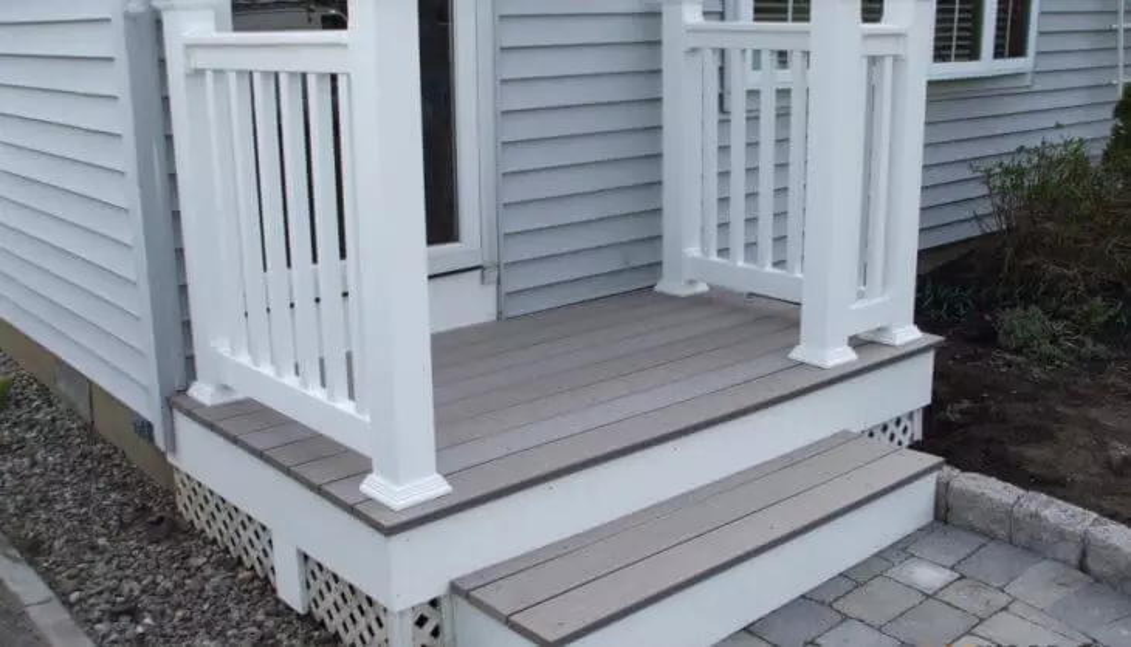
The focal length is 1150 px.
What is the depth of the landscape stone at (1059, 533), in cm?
310.7
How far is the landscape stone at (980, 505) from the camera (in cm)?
325.6
